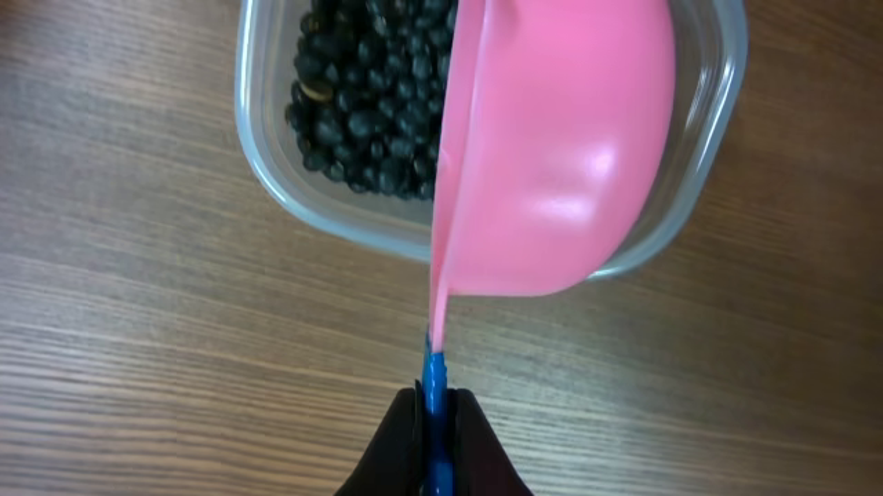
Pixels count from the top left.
The lateral shift required before the jaws line up with the pink scoop at (559, 101) is 2 cm right.
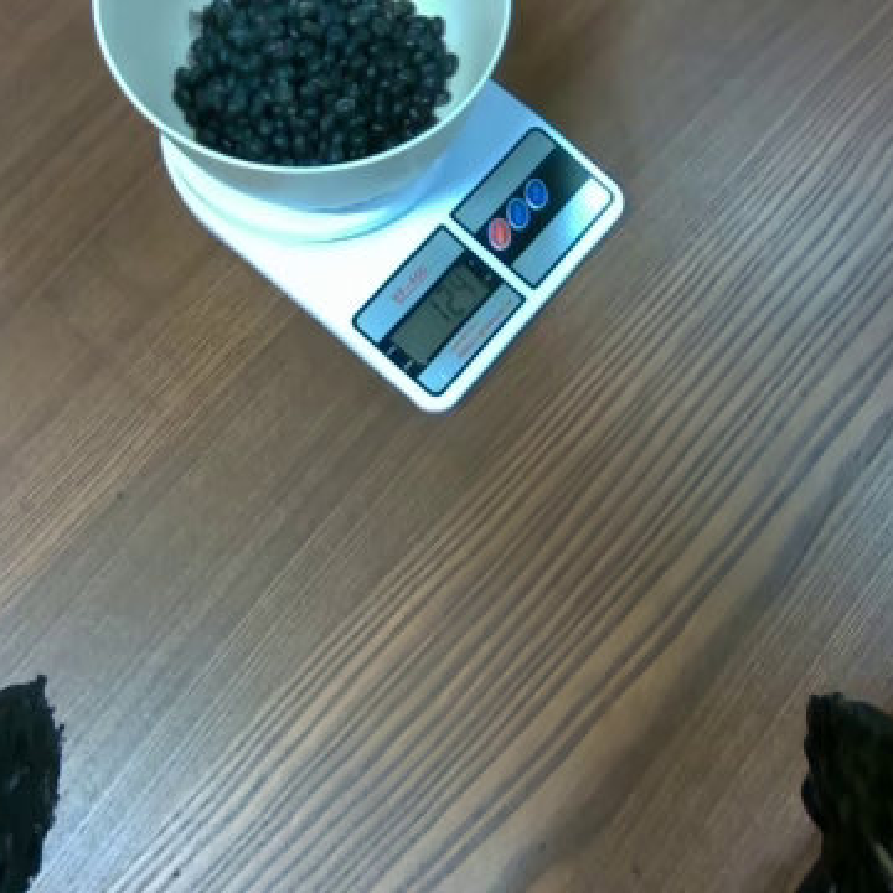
The lateral shift required before the jaws line up with the white bowl at (316, 187) is 5 cm left.
